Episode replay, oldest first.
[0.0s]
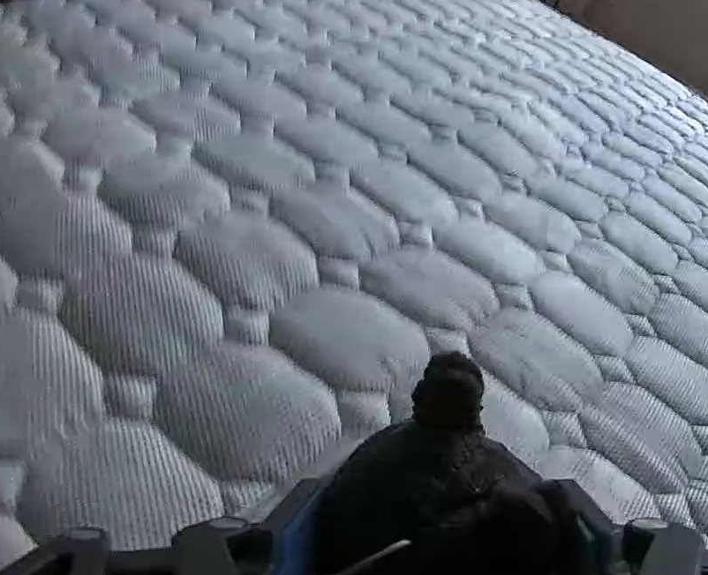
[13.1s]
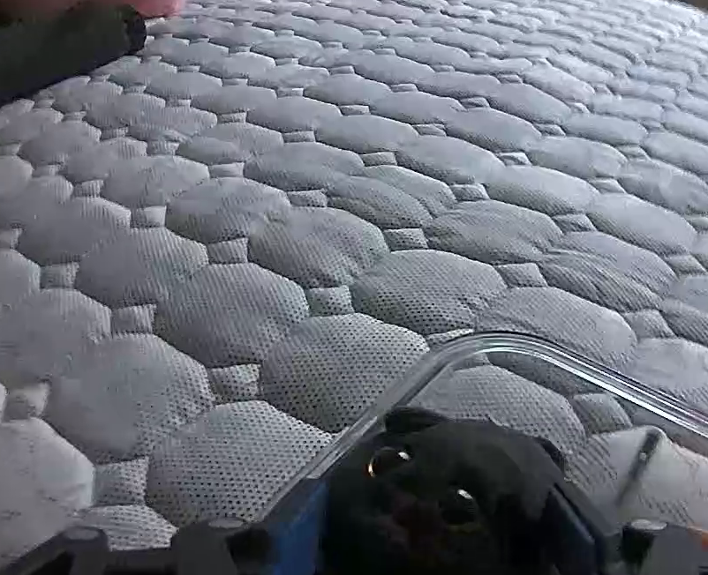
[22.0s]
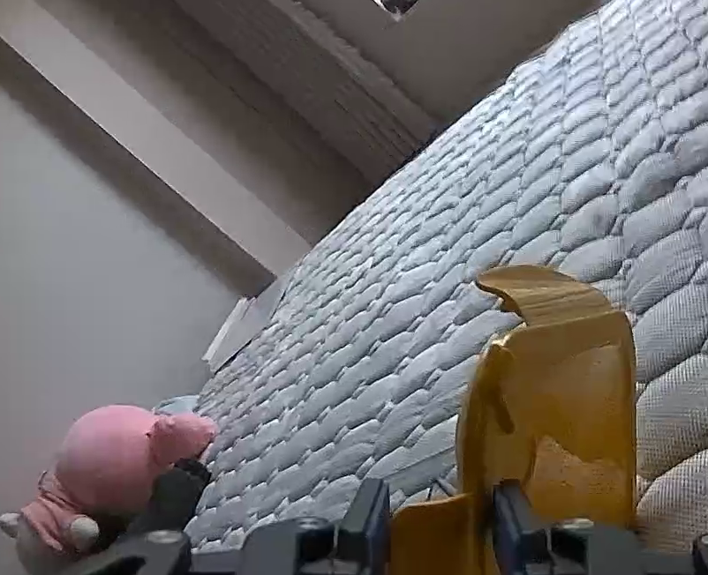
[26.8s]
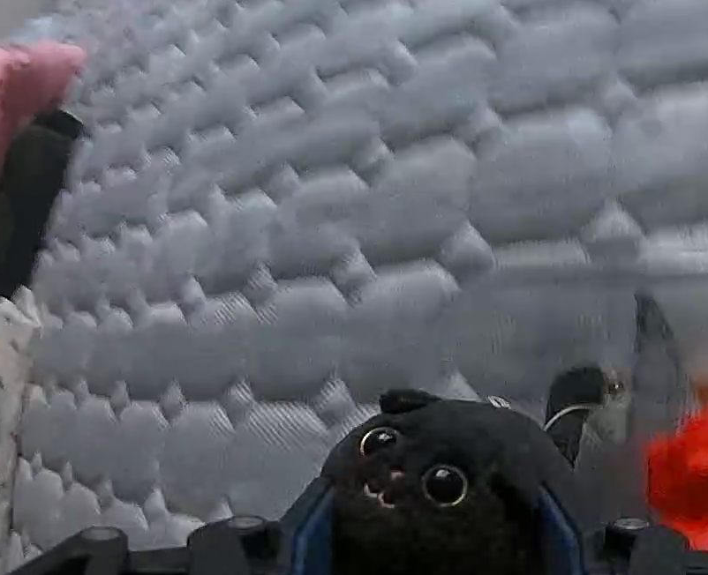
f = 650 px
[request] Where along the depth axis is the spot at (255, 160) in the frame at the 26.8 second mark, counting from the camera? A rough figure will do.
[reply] roughly 452 millimeters
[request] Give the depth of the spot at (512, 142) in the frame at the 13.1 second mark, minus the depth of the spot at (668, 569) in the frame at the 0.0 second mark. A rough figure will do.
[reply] 405 millimeters
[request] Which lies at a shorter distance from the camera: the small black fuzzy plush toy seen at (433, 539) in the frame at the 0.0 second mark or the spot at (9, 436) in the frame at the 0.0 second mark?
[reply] the small black fuzzy plush toy seen at (433, 539) in the frame at the 0.0 second mark
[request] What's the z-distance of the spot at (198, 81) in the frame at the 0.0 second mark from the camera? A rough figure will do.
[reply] roughly 491 millimeters
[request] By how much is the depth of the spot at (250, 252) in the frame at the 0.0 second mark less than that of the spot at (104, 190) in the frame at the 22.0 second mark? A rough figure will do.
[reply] 1478 millimeters
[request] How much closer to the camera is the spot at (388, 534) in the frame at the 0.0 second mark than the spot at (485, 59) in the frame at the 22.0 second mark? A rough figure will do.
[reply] 1976 millimeters
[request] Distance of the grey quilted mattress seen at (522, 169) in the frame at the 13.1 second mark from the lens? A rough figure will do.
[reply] roughly 447 millimeters
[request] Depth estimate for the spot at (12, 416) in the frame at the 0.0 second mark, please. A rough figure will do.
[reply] roughly 234 millimeters
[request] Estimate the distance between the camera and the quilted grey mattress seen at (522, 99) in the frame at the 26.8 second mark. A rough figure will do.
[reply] roughly 322 millimeters
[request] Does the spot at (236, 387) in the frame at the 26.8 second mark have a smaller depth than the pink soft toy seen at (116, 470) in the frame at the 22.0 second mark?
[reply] yep
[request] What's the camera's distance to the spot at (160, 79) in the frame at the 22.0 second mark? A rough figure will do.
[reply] roughly 2112 millimeters
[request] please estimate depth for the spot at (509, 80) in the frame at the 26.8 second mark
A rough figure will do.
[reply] roughly 331 millimeters
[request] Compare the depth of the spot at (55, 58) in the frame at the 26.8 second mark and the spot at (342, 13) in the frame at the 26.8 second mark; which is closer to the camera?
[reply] the spot at (342, 13) in the frame at the 26.8 second mark
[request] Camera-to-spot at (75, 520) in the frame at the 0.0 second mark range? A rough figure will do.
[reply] roughly 211 millimeters
